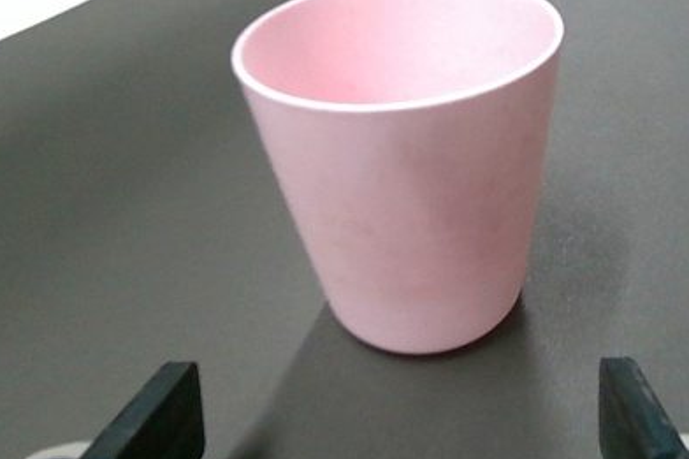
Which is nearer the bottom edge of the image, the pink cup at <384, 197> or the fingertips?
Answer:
the fingertips
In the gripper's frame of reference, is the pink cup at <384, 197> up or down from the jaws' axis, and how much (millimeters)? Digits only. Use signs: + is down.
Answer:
-54
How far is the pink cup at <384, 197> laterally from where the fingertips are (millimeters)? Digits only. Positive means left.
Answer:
+3
